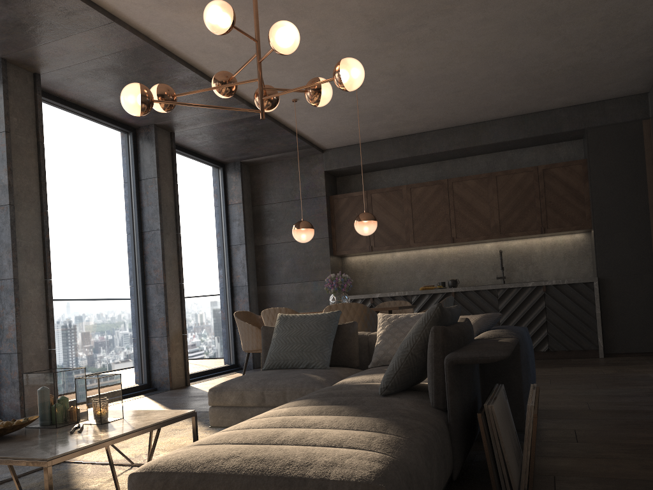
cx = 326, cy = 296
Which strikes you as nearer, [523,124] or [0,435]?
[0,435]

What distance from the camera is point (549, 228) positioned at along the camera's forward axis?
7067mm

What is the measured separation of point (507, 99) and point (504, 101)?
0.05m

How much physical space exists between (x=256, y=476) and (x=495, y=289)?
6001 millimetres

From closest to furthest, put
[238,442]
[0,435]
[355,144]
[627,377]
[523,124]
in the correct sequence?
1. [238,442]
2. [0,435]
3. [627,377]
4. [523,124]
5. [355,144]

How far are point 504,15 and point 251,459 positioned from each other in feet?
14.1

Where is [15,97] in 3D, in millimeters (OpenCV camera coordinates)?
(-2601, -1662, 4712)

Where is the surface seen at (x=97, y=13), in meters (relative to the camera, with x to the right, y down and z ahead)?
(-1.64, -2.02, 4.03)

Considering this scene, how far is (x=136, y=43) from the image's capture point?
4490mm

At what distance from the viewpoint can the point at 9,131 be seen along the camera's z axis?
4.60 metres

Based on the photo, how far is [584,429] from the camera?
3.24 meters

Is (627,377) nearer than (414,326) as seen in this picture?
No

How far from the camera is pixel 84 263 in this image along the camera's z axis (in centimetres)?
564

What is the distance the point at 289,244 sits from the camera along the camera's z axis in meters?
8.22

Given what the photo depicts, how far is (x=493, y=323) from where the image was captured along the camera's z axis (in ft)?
11.4

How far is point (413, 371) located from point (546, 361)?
184 inches

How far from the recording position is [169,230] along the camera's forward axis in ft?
21.5

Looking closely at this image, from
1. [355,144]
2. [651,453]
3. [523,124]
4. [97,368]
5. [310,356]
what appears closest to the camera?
[651,453]

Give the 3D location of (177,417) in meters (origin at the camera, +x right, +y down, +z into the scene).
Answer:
(-0.73, 0.59, 2.75)

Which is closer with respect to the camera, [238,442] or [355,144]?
[238,442]

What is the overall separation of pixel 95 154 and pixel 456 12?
381 centimetres

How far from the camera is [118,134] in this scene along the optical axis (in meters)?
6.25

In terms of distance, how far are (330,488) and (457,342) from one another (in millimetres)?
1131
